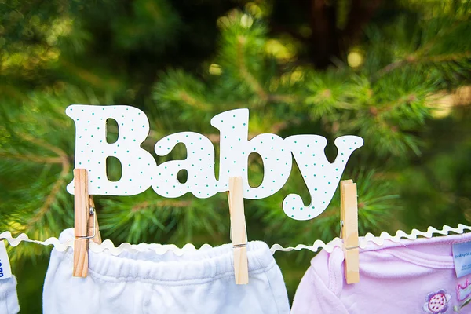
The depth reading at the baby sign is 392 millimetres.
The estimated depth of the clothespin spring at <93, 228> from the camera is 400 millimetres.
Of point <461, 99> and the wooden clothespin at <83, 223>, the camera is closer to the wooden clothespin at <83, 223>.
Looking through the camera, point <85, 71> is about 540 millimetres away.
